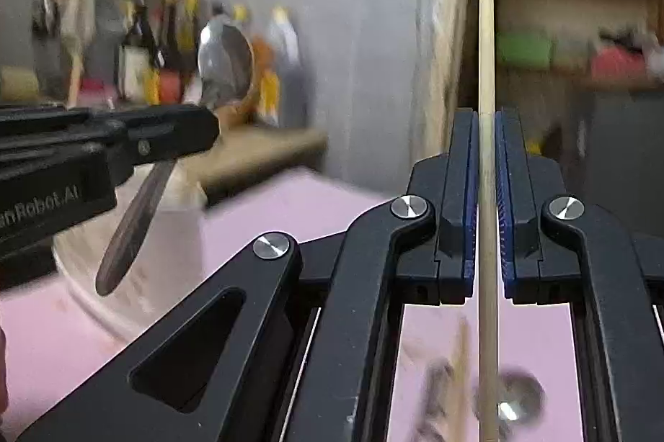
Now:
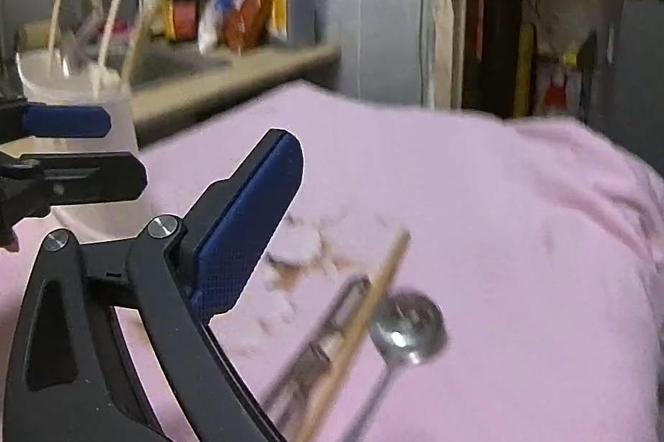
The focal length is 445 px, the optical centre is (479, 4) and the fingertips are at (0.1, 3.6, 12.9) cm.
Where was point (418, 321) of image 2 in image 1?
[524, 397]
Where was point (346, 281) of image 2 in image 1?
[428, 370]
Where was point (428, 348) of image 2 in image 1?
[531, 416]
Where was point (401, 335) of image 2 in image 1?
[512, 409]
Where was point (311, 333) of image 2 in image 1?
[416, 418]
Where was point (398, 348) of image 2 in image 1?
[509, 421]
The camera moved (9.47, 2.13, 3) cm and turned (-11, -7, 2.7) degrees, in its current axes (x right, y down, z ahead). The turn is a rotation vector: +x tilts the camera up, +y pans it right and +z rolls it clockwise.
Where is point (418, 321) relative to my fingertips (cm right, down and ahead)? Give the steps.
Match in image 1: (524, 397)
Lens distortion: too large to triangulate
Estimated depth: about 19.0 cm
Right of the camera: about -3.2 cm
Down from the camera: about 16.8 cm
From the fingertips = (right, down, depth) - fingertips = (-3.2, 16.8, 19.0) - (0.1, 3.6, 12.9) = (-3.3, 13.2, 6.1) cm
Would the fingertips close on that exact spot? no
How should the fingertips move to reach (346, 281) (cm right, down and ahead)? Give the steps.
Match in image 1: (428, 370)
Lens distortion: too large to triangulate
Estimated depth: about 24.8 cm
Right of the camera: about -9.0 cm
Down from the camera: about 18.8 cm
From the fingertips = (right, down, depth) - fingertips = (-9.0, 18.8, 24.8) - (0.1, 3.6, 12.9) = (-9.1, 15.2, 11.9) cm
Would the fingertips close on that exact spot? no
